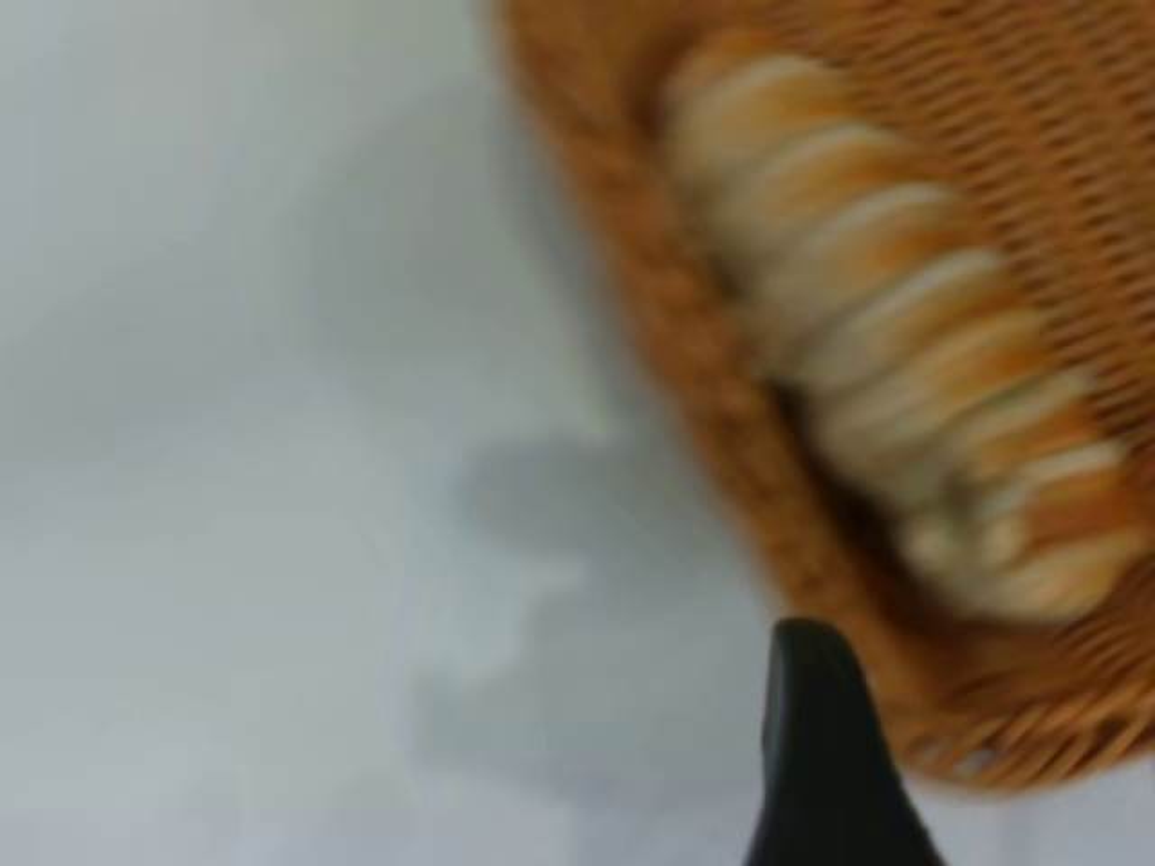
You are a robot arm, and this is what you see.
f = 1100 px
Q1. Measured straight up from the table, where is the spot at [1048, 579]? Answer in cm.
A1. 7.3

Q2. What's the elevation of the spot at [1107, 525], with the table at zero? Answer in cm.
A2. 6.9

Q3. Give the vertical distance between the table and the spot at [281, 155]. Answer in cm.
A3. 0.0

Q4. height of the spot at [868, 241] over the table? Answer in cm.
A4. 7.3

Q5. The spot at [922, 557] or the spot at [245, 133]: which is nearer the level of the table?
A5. spot at [245, 133]

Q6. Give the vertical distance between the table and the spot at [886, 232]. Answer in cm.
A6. 7.1

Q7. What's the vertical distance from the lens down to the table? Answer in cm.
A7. 30.3

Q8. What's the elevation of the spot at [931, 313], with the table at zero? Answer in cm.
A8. 7.1

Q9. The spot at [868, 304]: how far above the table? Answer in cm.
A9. 7.4

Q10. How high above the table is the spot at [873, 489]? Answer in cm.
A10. 6.0

